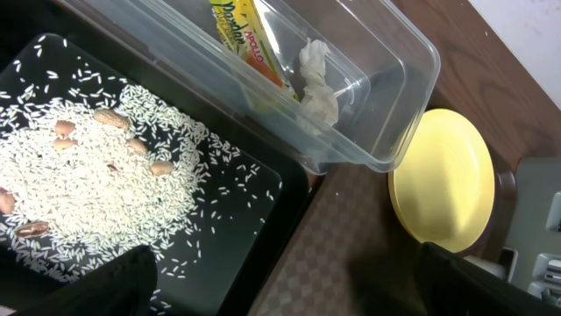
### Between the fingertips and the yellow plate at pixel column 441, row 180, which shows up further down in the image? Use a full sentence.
In the image, the fingertips appear further down.

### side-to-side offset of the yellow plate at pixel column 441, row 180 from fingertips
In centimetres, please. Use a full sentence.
The lateral move that lines the hand up with the yellow plate is 21.5 centimetres right.

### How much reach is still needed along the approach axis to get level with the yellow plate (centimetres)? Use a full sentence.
Only counting the approach direction, the yellow plate is forward of the fingertip plane by 26.1 centimetres.

